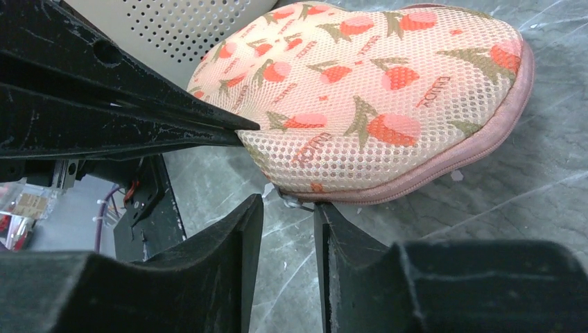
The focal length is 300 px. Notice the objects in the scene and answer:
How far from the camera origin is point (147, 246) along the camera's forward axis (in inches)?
14.63

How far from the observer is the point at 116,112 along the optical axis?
11.0cm

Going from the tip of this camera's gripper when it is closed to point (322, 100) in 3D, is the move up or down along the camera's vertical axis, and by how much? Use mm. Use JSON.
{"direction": "up", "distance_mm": 54}

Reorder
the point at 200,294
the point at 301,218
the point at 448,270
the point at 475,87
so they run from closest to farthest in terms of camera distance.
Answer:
the point at 448,270 → the point at 200,294 → the point at 475,87 → the point at 301,218

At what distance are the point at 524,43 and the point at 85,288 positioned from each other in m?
0.185

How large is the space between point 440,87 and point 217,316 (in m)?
0.131

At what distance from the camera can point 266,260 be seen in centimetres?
25.2

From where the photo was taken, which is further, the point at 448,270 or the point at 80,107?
the point at 80,107

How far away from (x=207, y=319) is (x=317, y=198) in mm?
73

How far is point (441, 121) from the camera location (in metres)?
0.128

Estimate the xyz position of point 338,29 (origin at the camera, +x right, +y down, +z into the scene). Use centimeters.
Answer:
(2.7, -9.6, 21.3)

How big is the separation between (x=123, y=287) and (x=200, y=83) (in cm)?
21.2

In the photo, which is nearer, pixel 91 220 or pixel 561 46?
pixel 561 46

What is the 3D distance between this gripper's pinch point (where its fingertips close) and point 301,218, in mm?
100

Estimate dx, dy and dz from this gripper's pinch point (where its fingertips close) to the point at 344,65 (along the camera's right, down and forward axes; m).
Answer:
(0.033, -0.079, 0.033)

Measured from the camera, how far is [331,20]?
22.5 centimetres

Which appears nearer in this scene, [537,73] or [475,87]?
[475,87]

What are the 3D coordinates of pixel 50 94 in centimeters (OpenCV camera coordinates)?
(-7.9, -2.2, 9.5)

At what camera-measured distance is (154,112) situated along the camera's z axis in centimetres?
12.2

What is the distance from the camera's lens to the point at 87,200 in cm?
55.5

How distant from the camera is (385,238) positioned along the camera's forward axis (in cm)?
19.8

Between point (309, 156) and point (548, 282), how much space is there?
0.104 meters

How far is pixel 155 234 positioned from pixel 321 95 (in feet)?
1.002

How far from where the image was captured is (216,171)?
1.136ft

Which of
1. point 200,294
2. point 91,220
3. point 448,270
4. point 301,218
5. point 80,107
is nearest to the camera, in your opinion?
point 448,270

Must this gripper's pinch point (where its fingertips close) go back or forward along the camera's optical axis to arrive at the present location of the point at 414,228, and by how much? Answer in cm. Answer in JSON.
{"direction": "forward", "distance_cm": 4.0}

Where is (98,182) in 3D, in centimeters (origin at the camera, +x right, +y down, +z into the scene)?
(-37.6, 3.3, 55.7)
